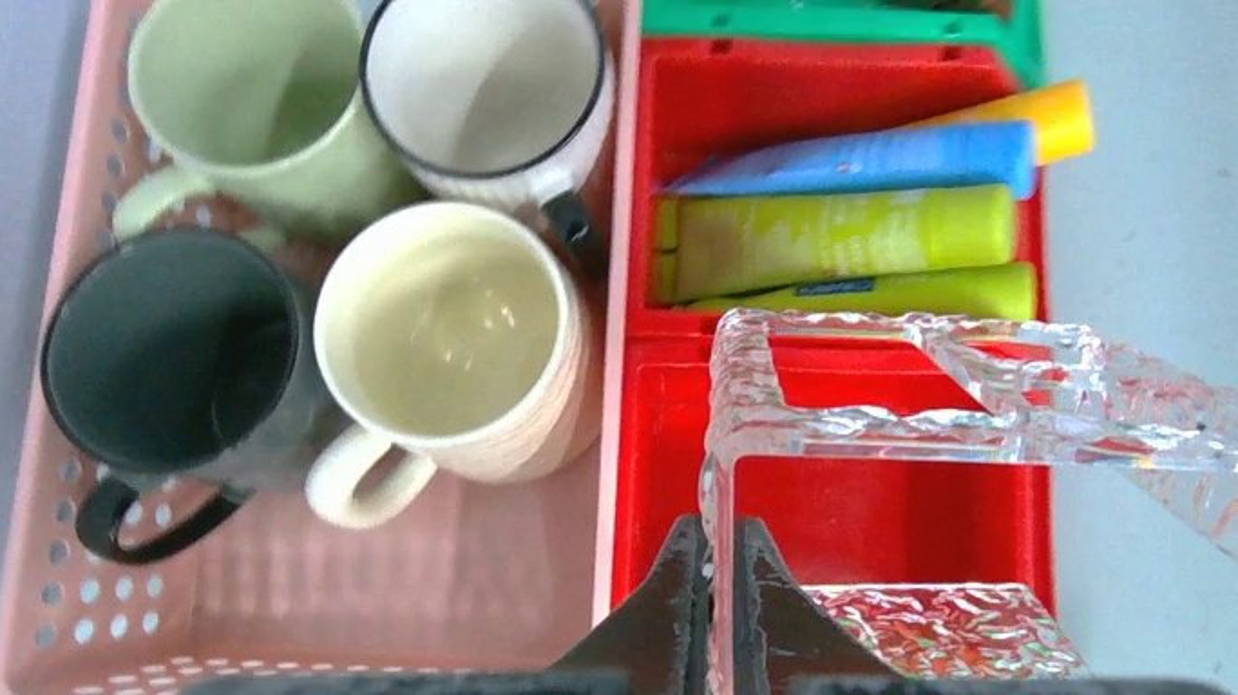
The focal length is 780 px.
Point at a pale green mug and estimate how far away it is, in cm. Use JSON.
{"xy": [243, 64], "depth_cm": 31.2}
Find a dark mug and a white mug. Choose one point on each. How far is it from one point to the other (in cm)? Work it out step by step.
Dark mug: pixel (180, 375), depth ≈ 32.2 cm
White mug: pixel (484, 71), depth ≈ 30.5 cm
Offset across the image ≈ 17.8 cm
Depth offset = 32.2 − 30.5 = 1.7 cm
Straight-line distance = √(offset across the image² + depth offset²) = √(17.8² + 1.7²) = 17.9 cm
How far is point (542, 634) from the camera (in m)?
0.342
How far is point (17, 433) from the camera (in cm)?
37.3
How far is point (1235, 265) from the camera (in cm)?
36.8
